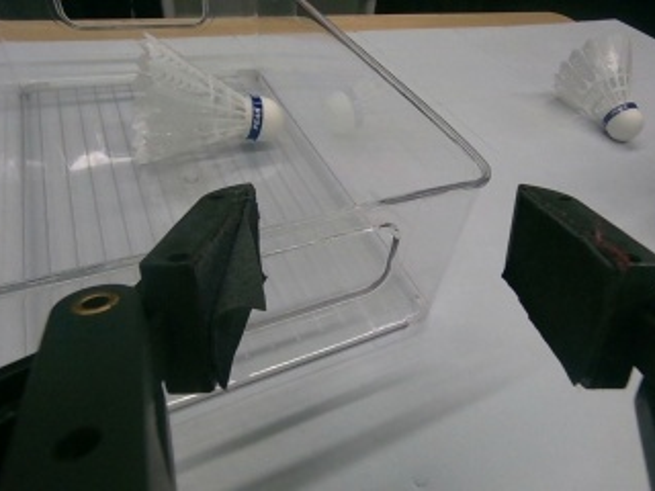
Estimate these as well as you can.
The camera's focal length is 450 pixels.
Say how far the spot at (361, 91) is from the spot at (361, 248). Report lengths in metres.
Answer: 0.104
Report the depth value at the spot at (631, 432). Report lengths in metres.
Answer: 0.164
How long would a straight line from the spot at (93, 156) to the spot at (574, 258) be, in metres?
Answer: 0.254
